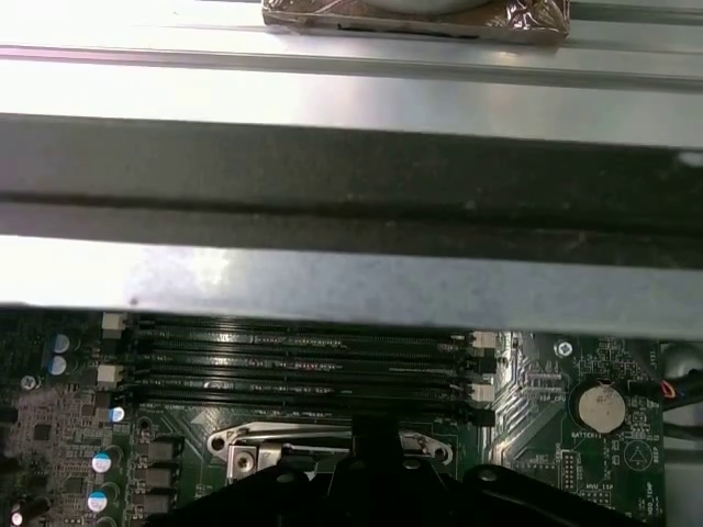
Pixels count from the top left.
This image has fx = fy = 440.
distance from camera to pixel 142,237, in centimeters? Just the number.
4.2
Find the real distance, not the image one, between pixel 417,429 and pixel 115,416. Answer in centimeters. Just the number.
12.4
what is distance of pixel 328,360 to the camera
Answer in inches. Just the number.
7.3
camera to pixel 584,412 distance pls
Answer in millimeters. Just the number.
180
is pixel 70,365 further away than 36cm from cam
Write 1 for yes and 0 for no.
0
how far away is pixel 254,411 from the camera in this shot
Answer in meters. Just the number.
0.183
